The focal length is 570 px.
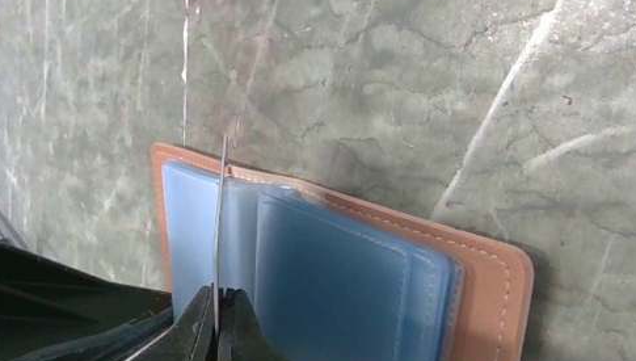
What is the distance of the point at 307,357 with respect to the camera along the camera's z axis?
159 mm

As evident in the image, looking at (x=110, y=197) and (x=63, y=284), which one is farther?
(x=110, y=197)

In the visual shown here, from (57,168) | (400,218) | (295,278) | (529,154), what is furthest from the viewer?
(57,168)

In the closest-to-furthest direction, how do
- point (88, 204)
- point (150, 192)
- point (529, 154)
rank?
point (529, 154) → point (150, 192) → point (88, 204)

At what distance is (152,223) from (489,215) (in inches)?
6.70

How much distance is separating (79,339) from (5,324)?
0.027 metres

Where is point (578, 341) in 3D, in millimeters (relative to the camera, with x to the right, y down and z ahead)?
(49, 31, 112)

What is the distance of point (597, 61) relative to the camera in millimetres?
106

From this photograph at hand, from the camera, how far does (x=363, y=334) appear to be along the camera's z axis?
0.140 meters

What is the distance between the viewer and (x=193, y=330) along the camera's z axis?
0.106 meters

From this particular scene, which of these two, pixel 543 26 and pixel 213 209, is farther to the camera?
pixel 213 209

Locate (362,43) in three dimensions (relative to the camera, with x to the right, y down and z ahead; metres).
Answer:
(0.010, -0.033, 0.146)

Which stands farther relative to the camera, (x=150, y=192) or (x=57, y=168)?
(x=57, y=168)

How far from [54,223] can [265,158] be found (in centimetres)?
26.0

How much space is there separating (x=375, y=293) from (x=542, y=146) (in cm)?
4.9

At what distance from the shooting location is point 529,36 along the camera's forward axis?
11.5 centimetres

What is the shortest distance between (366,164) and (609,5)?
6.3cm

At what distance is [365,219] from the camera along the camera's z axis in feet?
0.478

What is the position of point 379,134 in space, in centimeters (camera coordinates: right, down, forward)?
(1.5, -1.1, 14.5)

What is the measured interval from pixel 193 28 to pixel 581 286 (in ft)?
0.503

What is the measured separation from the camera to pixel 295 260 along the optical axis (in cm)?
15.7

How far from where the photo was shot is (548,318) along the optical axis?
0.116 metres

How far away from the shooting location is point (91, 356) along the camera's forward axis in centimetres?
18.8
